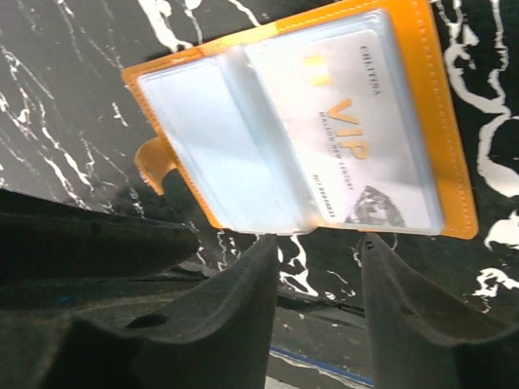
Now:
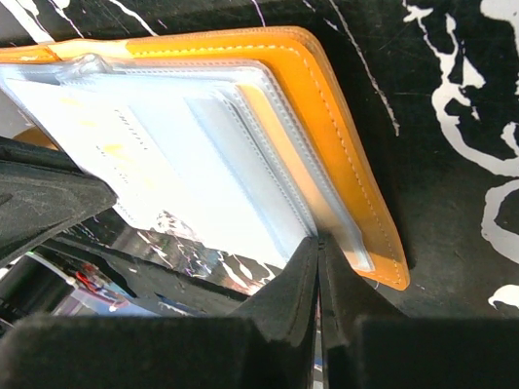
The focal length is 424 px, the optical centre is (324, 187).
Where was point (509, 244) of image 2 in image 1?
[498, 176]
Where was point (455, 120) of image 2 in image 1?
[459, 71]
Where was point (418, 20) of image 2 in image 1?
[438, 2]
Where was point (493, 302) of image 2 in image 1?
[488, 243]
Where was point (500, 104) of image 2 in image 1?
[487, 56]
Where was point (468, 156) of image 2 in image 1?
[467, 100]
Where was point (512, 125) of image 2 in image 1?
[495, 71]
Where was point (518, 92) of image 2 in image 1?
[497, 46]
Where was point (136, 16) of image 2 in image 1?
[248, 11]
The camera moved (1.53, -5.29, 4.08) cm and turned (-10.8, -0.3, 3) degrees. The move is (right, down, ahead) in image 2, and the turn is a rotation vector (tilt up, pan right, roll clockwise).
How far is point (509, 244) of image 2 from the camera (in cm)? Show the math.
In image 1: (498, 176)
Lens distortion: small
Without the rotation = (498, 176) rotated by (10.8, 0.3, -3) degrees = (502, 85)
Disparity in y = 85 − 244 = -159 px
Pixels from centre = 85 − 187 = -102 px
Depth = (focal length × move down − pixels from centre × move ahead) ÷ disparity = (424 × (-5.29) − (-102) × 4.08) ÷ (-159) = (-2242.96 − (-416.16)) ÷ (-159) = -1826.8 ÷ (-159) = 11.5 cm
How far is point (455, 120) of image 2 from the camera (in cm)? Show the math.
In image 1: (459, 71)
Lens distortion: small
Without the rotation = (459, 71) rotated by (10.8, 0.3, -3) degrees = (463, -29)
Disparity in y = -29 − 120 = -149 px
Pixels from centre = -29 − 187 = -216 px
Depth = (focal length × move down − pixels from centre × move ahead) ÷ disparity = (424 × (-5.29) − (-216) × 4.08) ÷ (-149) = (-2242.96 − (-881.28)) ÷ (-149) = -1361.68 ÷ (-149) = 9.1 cm
